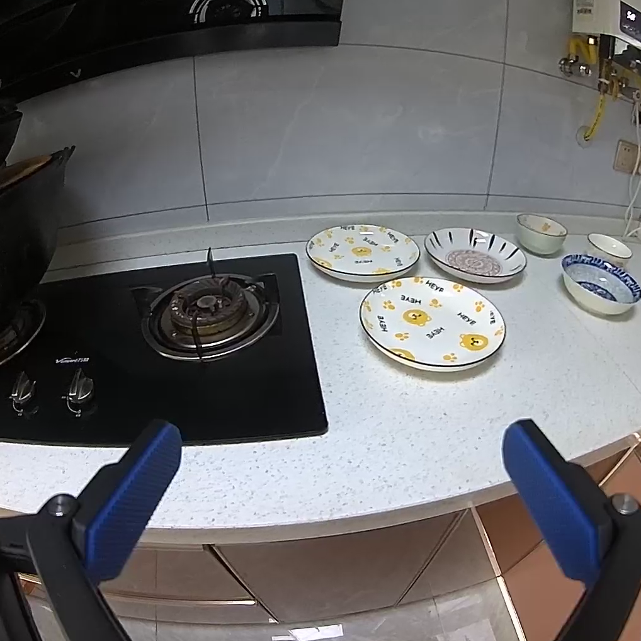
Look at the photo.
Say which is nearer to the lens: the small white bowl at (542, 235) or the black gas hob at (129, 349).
black gas hob
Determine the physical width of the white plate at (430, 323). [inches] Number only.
8.9
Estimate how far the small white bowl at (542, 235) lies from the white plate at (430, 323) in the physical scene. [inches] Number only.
15.9
